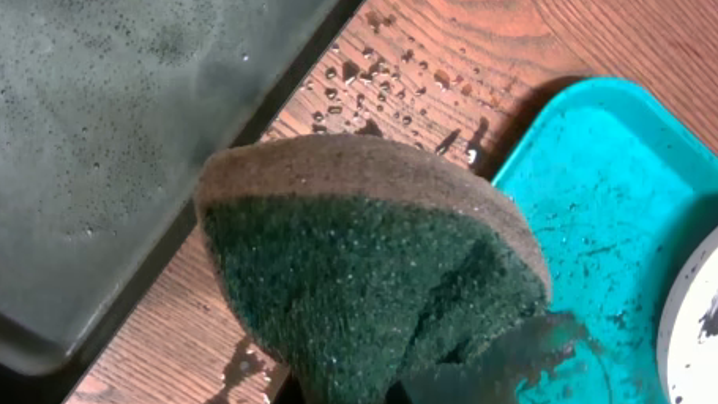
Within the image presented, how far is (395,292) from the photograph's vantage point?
7.3 centimetres

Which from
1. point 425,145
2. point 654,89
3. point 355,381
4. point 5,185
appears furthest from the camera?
point 654,89

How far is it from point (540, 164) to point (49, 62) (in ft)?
0.807

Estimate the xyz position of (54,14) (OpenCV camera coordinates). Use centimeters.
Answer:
(-13.2, -8.1, 21.5)

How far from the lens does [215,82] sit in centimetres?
23.4

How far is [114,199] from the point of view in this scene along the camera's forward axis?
0.756ft

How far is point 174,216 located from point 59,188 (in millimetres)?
51

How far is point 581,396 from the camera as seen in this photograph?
1.017 feet

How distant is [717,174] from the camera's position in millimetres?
297

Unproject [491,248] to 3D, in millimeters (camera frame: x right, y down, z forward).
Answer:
(20, 7, 79)

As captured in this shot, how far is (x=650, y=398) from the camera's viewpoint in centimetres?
32.2

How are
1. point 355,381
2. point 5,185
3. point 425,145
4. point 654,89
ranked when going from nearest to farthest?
point 355,381, point 5,185, point 425,145, point 654,89

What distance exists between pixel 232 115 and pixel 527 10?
165 mm

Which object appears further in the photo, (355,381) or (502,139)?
(502,139)

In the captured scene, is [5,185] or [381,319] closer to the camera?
[381,319]

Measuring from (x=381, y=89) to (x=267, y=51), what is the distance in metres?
0.060

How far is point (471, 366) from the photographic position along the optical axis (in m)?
0.289

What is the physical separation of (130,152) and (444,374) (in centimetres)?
20.0

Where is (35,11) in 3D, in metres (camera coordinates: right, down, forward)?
(-0.139, -0.082, 0.213)

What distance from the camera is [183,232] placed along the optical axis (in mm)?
231

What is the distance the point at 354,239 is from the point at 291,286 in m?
0.011

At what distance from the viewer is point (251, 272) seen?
0.074 m

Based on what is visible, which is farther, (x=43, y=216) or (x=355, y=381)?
(x=43, y=216)
